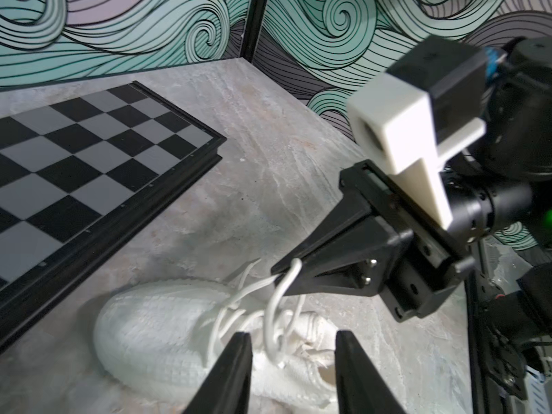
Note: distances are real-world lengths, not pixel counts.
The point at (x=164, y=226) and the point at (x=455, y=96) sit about 29.3 cm from each other.
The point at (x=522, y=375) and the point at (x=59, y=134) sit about 68.2 cm from each other.
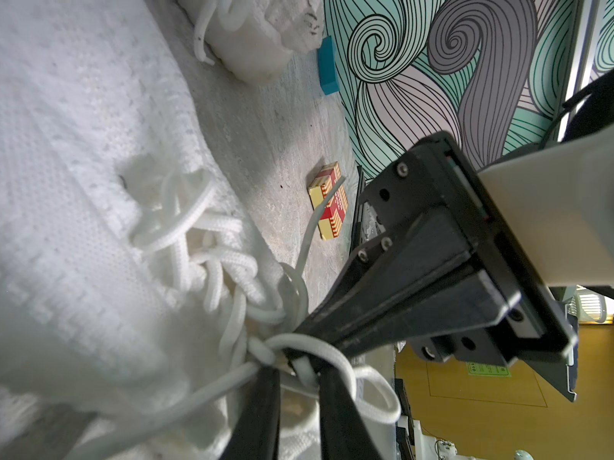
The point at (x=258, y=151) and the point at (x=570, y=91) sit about 65.3 cm from each other.
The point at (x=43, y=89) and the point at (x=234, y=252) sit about 6.2 cm from each other.
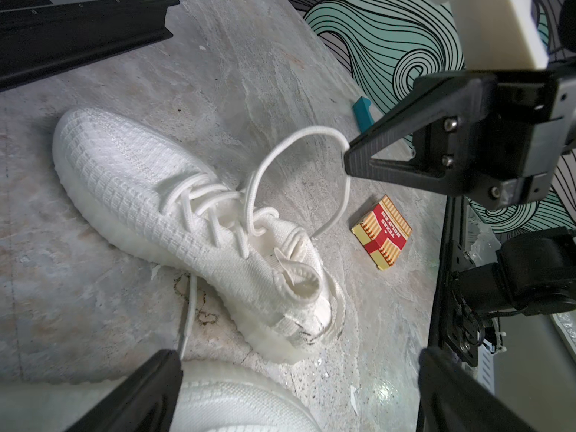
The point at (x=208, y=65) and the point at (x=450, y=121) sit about 28.7 cm from each other.
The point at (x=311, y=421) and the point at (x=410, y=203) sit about 37.8 cm from each other.
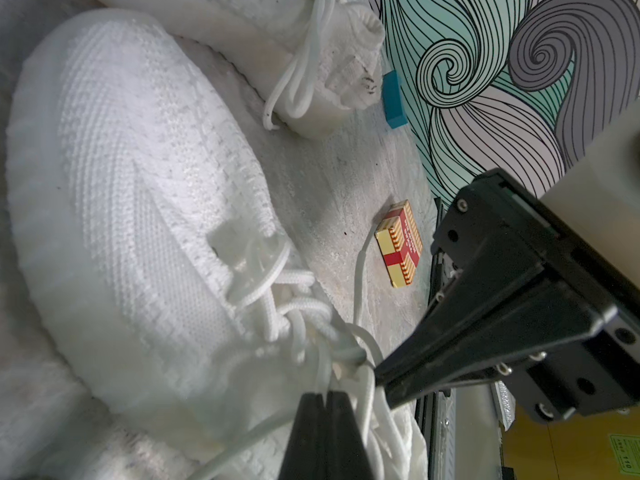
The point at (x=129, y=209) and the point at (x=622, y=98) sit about 74.7 cm from each other.
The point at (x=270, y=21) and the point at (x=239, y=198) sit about 8.5 cm from each other.
